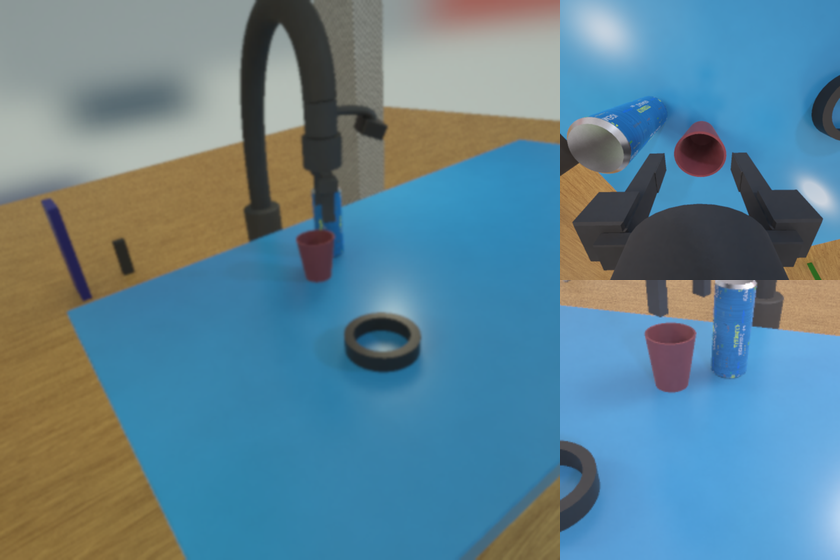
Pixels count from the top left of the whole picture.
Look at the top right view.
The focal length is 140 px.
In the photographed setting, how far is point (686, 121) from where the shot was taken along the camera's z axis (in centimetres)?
24.4

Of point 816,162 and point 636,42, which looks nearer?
point 636,42

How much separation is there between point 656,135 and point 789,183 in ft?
0.903

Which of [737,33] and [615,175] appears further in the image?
[615,175]

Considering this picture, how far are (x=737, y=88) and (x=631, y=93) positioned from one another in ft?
0.547

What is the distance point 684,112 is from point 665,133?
0.052 meters

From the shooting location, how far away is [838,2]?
6.94 inches

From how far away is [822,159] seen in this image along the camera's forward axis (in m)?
0.264

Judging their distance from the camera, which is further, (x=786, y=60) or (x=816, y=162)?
(x=816, y=162)

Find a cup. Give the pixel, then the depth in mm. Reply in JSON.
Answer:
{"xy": [700, 151], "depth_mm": 242}

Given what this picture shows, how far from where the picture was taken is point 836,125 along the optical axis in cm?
23.8

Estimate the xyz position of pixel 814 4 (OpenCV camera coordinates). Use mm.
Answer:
(140, -166, 178)

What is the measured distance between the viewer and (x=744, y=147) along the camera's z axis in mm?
260

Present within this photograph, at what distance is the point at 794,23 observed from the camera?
0.186 meters

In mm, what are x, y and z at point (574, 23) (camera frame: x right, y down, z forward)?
(-169, -157, 195)

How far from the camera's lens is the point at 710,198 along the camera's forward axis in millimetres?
313

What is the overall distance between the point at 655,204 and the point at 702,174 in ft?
0.636

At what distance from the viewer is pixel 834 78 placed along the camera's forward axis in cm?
20.9

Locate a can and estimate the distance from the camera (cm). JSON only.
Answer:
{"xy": [615, 134], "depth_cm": 11.3}
